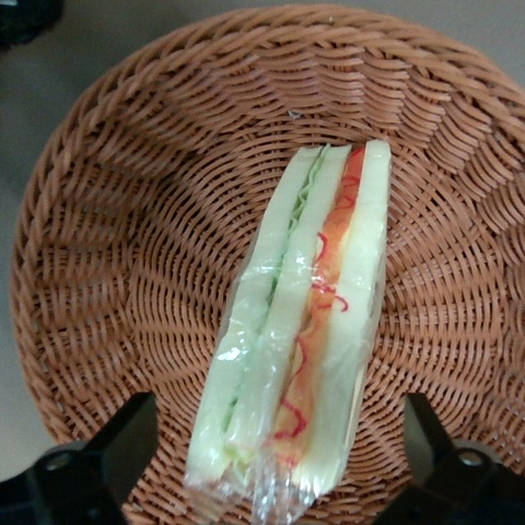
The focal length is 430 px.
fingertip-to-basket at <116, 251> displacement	11 cm left, 5 cm up and 9 cm forward
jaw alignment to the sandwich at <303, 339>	0 cm right and 3 cm up
